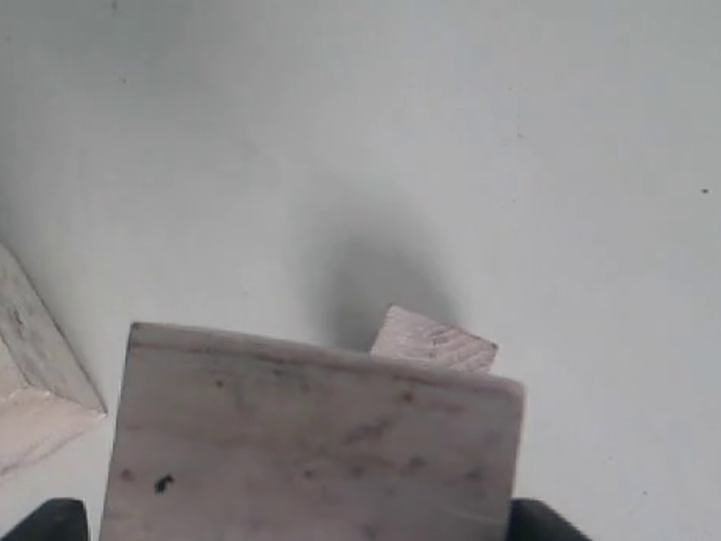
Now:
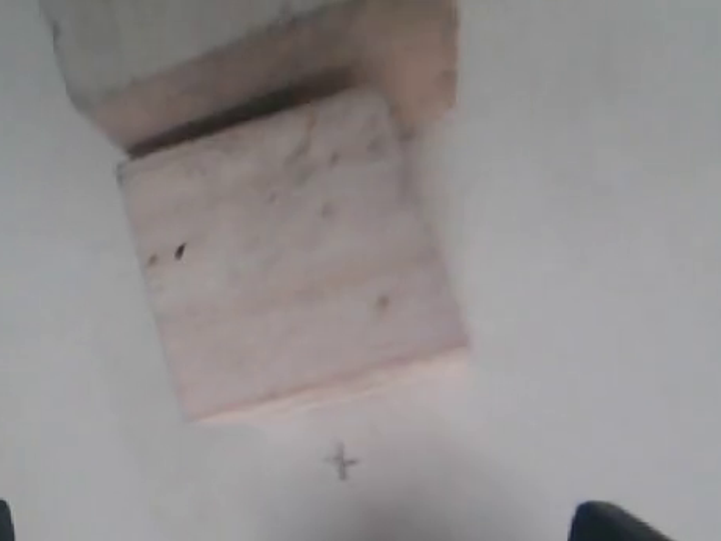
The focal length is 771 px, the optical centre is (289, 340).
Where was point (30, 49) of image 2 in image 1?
out of view
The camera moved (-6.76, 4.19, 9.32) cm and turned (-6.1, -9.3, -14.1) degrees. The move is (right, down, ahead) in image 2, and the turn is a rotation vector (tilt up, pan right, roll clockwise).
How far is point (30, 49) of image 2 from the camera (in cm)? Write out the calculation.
In image 1: out of view, so can't triangulate
Depth: about 24.9 cm
